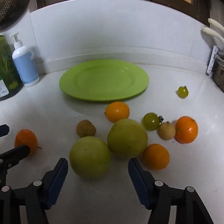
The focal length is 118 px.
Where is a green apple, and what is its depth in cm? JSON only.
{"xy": [90, 157], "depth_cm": 11.2}
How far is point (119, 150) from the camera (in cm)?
12.5
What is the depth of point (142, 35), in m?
0.277
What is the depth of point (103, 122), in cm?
19.3
